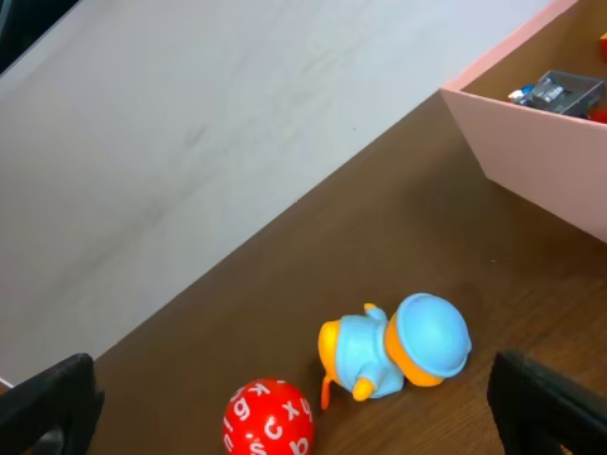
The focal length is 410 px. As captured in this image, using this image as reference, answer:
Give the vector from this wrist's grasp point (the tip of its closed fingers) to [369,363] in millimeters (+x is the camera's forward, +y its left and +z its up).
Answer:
(181, -47, -57)

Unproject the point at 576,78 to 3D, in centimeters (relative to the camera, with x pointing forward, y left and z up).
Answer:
(27.2, -18.1, 9.8)

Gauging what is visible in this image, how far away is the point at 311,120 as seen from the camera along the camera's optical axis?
1.954 feet

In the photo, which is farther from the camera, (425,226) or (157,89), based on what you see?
(157,89)

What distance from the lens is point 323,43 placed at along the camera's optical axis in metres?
0.557

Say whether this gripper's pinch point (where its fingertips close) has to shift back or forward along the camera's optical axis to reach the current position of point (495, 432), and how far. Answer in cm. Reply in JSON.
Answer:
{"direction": "forward", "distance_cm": 13.2}

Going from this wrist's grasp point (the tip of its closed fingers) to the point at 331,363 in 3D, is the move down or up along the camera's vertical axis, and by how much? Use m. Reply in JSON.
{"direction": "down", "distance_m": 0.062}

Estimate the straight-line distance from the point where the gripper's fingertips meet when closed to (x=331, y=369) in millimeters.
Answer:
209

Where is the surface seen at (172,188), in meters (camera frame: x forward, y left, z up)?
(0.599, 0.192, 0.056)

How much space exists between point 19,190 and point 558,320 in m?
0.644

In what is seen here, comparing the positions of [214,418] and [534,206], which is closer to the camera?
[534,206]

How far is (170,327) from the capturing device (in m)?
0.594

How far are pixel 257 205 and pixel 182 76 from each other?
0.687ft

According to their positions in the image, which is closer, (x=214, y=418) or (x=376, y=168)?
(x=214, y=418)

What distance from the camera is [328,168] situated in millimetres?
629

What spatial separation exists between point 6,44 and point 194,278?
400mm

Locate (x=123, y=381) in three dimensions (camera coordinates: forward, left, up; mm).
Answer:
(568, 253, -215)

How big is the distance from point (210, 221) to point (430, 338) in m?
0.445

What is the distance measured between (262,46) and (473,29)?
302 millimetres

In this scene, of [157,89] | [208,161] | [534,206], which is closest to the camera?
[534,206]

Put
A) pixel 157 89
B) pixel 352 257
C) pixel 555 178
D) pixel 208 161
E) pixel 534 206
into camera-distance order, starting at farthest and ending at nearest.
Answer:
pixel 208 161, pixel 157 89, pixel 352 257, pixel 534 206, pixel 555 178

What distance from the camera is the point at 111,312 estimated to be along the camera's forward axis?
0.661 m

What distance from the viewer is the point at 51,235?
1.953ft

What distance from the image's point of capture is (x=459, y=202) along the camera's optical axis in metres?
0.392

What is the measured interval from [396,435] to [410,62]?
0.500 meters

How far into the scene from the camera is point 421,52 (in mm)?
584

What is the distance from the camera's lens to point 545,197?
30.6cm
